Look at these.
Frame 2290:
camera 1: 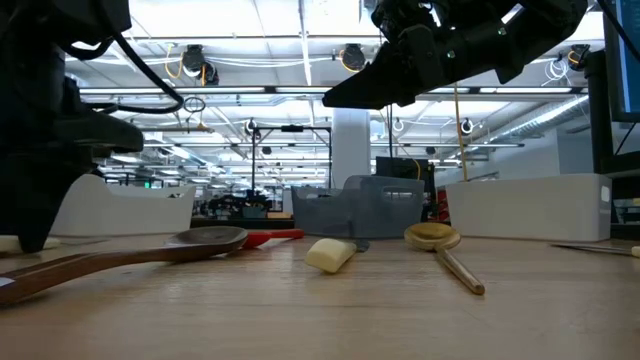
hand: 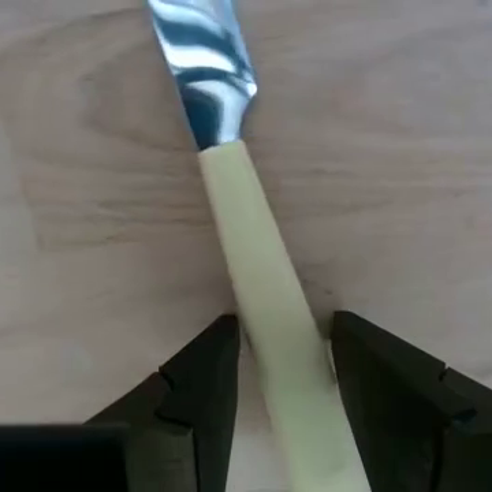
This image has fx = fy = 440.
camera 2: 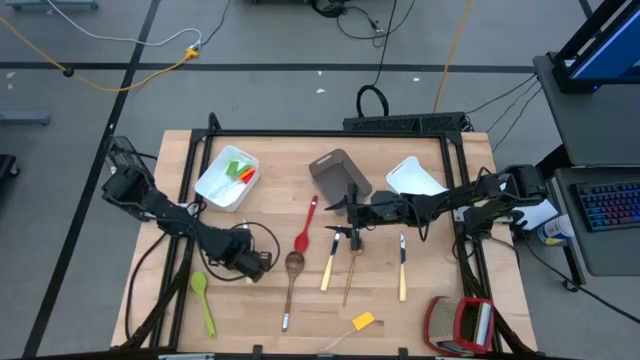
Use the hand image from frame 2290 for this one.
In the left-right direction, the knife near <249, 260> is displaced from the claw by 8 mm to the left.
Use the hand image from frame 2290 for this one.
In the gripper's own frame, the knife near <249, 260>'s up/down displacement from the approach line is 18 mm up.
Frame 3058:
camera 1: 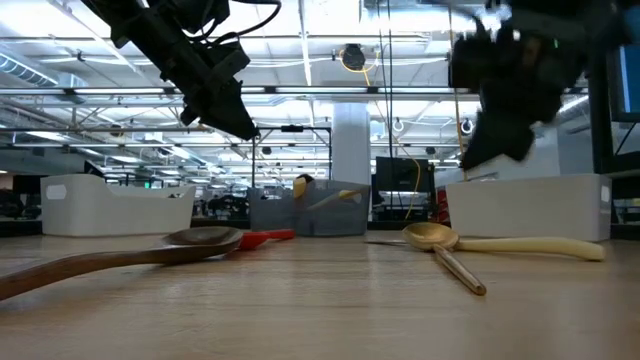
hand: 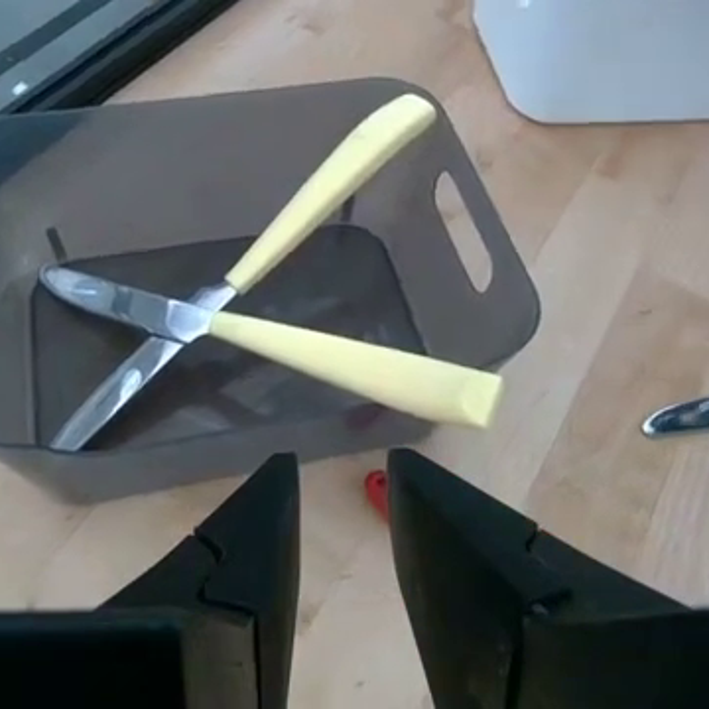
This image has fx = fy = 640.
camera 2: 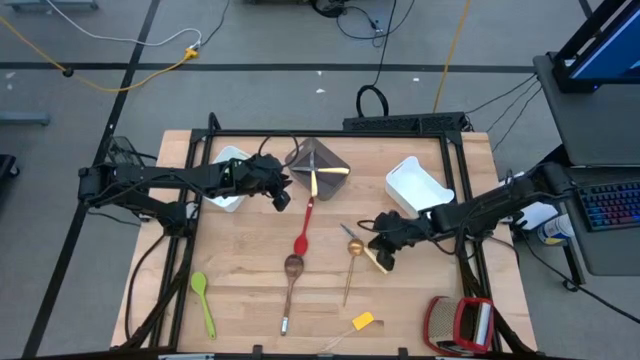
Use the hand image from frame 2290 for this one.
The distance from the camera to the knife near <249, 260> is 102 mm.
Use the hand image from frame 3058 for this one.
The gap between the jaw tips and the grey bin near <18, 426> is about 184 mm.
